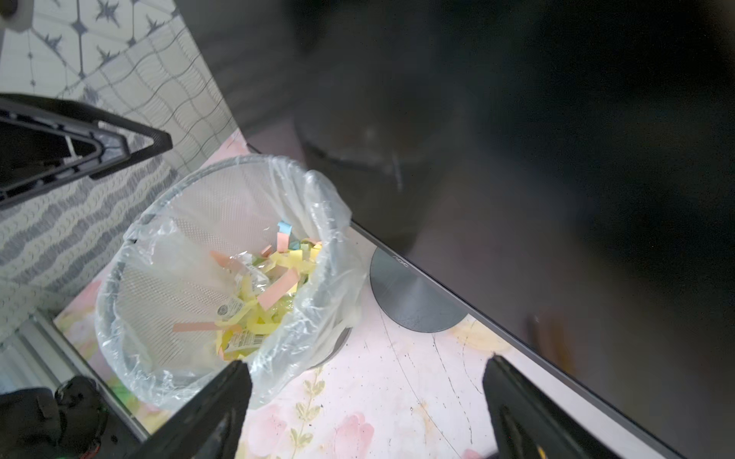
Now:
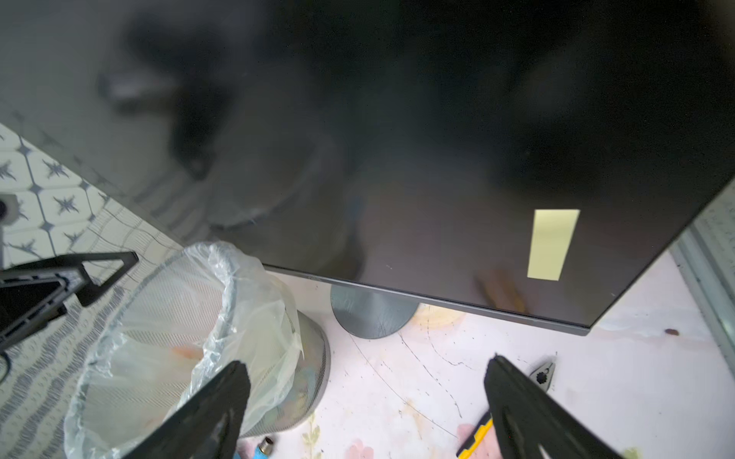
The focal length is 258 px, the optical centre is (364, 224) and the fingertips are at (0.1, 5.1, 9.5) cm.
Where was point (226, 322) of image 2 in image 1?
[326, 287]
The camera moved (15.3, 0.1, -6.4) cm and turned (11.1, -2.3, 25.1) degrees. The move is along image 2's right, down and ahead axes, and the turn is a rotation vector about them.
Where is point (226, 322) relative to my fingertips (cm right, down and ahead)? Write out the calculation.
Same point in image 1: (326, 287)
Lens distortion: small
Corrected for the turn = (326, 287) rotated by (-11.1, 2.3, -25.1) degrees = (378, 350)
Parallax in x = 378 - 226 = 152 px
Pixels from centre = 378 - 364 = 14 px
Depth = (focal length × move right - pixels from centre × move ahead) / parallax = (258 × 15.3 - 14 × (-6.4)) / 152 = (3947.4 - (-89.6)) / 152 = 4037 / 152 = 26.6 cm
Right of the camera ≈ -14.2 cm
Down from the camera ≈ 9.5 cm
From the fingertips = (right, down, depth) - fingertips = (-14.2, 9.5, 26.6) - (0.1, 5.1, 9.5) = (-14.3, 4.4, 17.1) cm
Between the fingers? no
